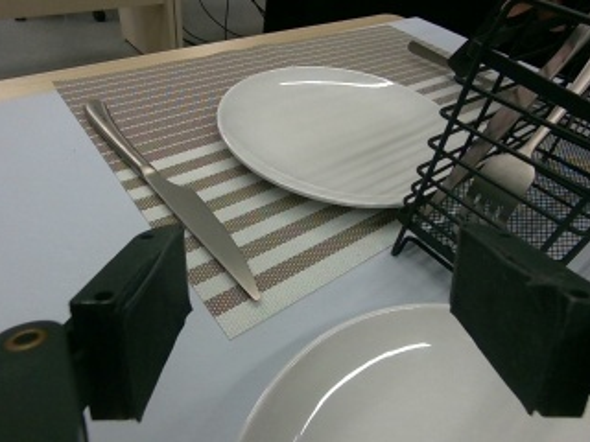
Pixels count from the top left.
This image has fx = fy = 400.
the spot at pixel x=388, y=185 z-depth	28.8 centimeters
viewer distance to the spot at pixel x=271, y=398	15.5 centimeters
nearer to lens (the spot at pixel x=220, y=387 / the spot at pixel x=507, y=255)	The spot at pixel x=507, y=255
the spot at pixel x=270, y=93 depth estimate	35.6 centimeters
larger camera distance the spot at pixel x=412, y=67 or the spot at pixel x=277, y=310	The spot at pixel x=412, y=67
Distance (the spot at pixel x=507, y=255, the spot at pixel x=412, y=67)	44.1 centimeters
